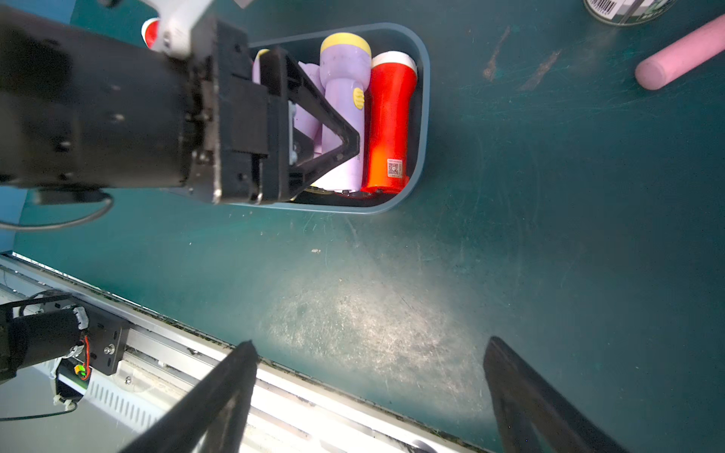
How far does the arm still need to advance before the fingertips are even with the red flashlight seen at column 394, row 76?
Approximately 19.3 centimeters.
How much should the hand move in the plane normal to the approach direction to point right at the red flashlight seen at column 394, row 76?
Go 2.7 centimeters right and 9.0 centimeters up.
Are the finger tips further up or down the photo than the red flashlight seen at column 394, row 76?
The finger tips are further down in the photo.
